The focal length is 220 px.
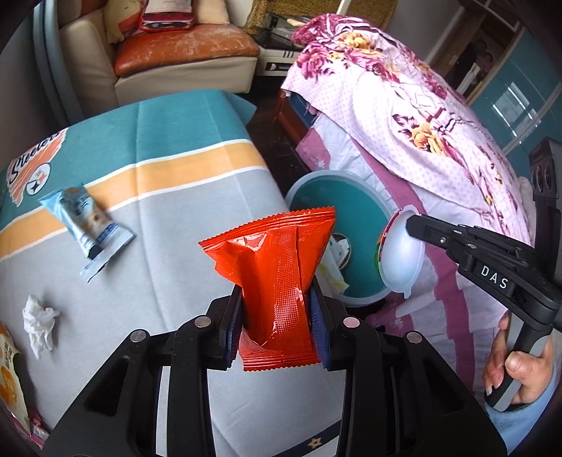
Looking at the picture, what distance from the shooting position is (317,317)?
8.9 centimetres

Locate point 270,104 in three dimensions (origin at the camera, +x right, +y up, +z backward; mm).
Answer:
(-25, 743, -1138)

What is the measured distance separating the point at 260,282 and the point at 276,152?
0.94 meters

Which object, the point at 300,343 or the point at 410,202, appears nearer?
the point at 300,343

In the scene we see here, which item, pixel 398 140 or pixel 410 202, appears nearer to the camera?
pixel 398 140

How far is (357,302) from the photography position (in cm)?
27.2

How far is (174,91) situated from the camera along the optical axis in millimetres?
715

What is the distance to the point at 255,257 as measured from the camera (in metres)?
0.11

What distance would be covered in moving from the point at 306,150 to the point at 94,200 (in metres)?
0.60

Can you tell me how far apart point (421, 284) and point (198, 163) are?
1.692 ft

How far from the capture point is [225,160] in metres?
0.25

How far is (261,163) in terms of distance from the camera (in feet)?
0.88

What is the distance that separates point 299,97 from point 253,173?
47.5 centimetres

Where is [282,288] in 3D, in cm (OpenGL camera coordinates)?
(0.4, -2.9, -10.1)

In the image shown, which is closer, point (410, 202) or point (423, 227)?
point (423, 227)

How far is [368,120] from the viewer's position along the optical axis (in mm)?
392

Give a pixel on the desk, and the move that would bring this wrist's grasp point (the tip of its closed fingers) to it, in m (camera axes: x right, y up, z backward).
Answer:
(197, 218), offset (-0.080, 0.046, -0.083)

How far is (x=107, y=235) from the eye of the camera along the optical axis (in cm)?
16.6
